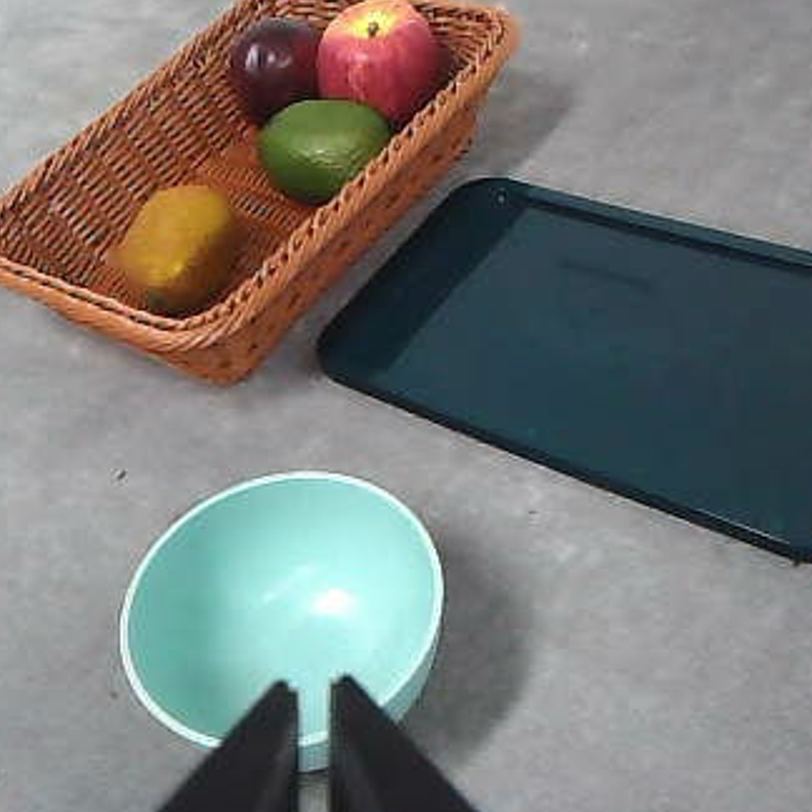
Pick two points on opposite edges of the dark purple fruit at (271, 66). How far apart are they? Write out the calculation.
True span ~ 5.6 cm
Edge pixels: (234, 86), (318, 42)
Apparent span = sqrt((318 - 234)**2 + (86 - 42)**2) = 95 px
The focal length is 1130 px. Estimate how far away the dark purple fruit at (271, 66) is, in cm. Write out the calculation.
Distance = focal length * true span / apparent span = 1130 * 5.6 / 95 = 66.6 cm
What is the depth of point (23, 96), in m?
0.83
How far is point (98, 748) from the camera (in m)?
0.45
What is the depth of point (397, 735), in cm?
10.7
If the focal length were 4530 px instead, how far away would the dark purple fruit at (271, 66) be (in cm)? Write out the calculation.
Distance = focal length * true span / apparent span = 4530 * 5.6 / 95 = 267.0 cm
